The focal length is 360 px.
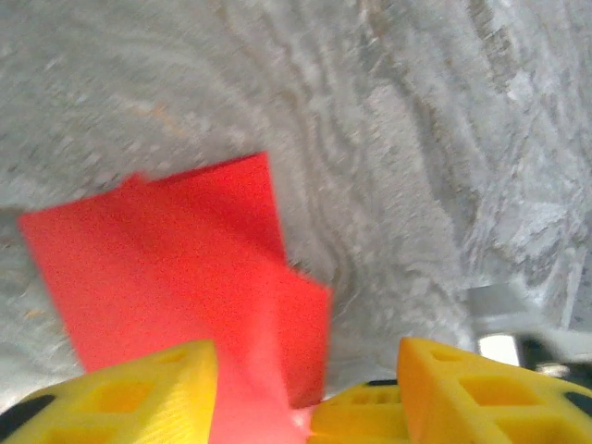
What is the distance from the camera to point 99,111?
4.94 inches

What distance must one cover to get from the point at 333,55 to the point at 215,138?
3.13 inches

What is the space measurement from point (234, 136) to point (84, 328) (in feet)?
0.32

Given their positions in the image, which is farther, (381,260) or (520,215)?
(520,215)

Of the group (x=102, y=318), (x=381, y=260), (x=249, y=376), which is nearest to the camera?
(x=102, y=318)

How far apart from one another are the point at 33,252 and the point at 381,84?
18.7 centimetres

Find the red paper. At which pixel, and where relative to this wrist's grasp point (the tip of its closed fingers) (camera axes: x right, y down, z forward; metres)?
(186, 268), offset (-0.050, -0.015, 0.062)

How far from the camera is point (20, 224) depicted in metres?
0.12

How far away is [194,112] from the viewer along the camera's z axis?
14.7 centimetres

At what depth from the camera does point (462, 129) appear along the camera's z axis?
27.4 centimetres

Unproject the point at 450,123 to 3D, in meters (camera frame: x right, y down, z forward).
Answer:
(0.110, -0.072, 0.263)

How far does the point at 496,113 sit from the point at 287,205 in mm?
226

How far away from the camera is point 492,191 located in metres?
0.32

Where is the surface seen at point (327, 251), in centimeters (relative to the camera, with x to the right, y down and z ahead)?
(1.6, 1.6, 20.7)

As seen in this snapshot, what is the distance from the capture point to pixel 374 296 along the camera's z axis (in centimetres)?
24.0

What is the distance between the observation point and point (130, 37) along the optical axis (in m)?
0.13

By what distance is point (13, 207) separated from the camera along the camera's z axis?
0.378ft

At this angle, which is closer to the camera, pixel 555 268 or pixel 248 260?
pixel 248 260
